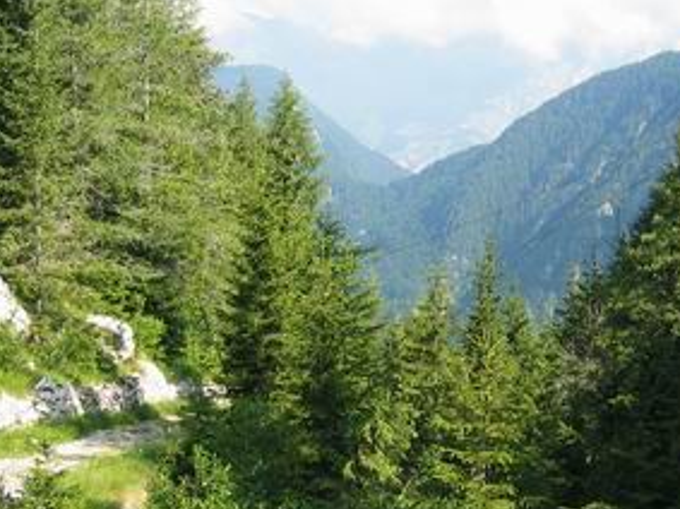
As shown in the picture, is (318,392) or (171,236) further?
(171,236)

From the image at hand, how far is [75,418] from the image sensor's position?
30.1 m

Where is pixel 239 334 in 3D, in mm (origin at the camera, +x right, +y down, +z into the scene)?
(-2706, 2181, 25641)

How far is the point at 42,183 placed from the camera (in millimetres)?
30844

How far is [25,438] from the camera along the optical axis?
26.1 meters

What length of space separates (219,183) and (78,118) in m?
7.95

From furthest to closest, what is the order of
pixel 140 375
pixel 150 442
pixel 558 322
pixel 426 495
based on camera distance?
pixel 558 322 > pixel 140 375 > pixel 150 442 > pixel 426 495

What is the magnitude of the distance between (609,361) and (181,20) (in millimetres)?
25360

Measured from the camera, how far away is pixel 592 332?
50527 mm

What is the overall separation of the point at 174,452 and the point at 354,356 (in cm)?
627

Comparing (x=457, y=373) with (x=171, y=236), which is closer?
(x=457, y=373)

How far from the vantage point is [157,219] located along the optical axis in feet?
123

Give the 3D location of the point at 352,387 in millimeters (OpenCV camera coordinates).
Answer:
(311, 3456, 24545)

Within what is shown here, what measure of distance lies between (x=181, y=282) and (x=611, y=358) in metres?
19.6

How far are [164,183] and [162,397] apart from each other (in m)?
8.33

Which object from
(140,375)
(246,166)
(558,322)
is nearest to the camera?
(140,375)

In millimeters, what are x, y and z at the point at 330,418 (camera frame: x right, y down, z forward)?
(-245, 4223, 24254)

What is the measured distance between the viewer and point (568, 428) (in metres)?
27.3

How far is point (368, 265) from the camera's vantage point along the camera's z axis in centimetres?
4731

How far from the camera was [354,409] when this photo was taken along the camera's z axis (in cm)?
2444

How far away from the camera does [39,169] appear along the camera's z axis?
30854 mm

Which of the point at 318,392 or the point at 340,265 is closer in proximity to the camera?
the point at 318,392

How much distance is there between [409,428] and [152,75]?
922 inches
